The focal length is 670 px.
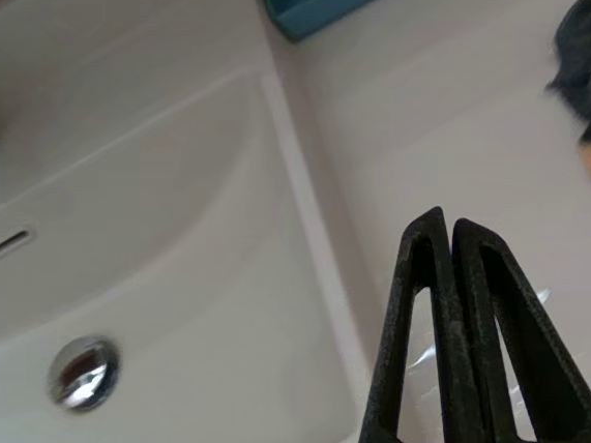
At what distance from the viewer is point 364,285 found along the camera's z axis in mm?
453

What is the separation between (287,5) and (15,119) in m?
0.276

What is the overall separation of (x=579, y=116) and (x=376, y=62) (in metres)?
0.185

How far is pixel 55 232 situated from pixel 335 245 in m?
0.304

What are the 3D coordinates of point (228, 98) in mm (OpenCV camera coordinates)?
(-53, -99, 564)

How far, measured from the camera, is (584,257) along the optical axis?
400mm

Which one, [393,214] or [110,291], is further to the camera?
[110,291]

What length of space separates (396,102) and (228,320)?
232 millimetres

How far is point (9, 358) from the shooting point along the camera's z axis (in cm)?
70.2

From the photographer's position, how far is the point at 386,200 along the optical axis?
49.7cm

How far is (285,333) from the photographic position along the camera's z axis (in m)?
0.525

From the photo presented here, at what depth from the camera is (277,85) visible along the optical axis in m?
0.528

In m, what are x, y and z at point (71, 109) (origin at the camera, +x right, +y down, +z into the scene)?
(-0.196, -0.099, 0.636)

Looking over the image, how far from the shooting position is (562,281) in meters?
0.400

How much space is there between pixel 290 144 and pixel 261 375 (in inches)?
7.19

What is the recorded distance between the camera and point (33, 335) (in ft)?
2.303

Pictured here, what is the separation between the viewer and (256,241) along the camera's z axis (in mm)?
580

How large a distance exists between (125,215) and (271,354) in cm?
19.9

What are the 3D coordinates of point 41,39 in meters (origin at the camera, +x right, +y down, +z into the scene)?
(-0.220, -0.159, 0.635)
